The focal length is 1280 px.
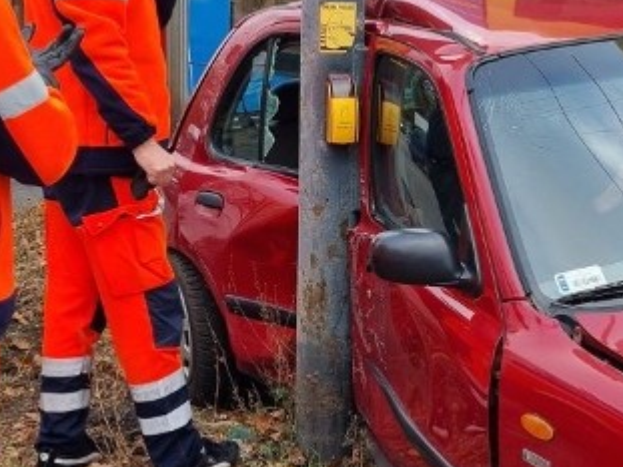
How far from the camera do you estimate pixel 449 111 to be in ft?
11.2

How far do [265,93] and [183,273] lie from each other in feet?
2.54

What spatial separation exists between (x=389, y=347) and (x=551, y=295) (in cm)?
78

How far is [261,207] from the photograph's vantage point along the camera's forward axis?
4647 mm

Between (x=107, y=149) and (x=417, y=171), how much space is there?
975 millimetres

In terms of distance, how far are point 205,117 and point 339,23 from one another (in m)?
1.19

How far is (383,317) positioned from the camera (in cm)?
367

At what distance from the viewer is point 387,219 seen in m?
3.84

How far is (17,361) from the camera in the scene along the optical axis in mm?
5746

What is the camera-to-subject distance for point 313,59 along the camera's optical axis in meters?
4.07

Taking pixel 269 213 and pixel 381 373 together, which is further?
pixel 269 213

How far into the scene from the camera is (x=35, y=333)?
6.17 metres

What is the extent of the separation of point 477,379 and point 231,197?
1920mm

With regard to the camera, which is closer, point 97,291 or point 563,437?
point 563,437

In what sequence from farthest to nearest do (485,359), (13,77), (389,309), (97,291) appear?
(97,291), (389,309), (485,359), (13,77)

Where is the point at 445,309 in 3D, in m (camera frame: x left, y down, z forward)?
(-0.34, 0.19, 3.25)

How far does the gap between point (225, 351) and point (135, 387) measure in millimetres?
886

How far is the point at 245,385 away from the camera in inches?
202

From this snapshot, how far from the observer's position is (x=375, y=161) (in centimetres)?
397

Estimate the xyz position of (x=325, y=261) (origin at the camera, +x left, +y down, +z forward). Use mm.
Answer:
(-46, 90, 4139)

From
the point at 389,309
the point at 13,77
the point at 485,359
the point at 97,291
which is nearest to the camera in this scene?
the point at 13,77

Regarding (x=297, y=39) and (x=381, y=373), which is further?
(x=297, y=39)

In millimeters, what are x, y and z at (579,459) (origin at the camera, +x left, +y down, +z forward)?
(-555, 468, 2648)
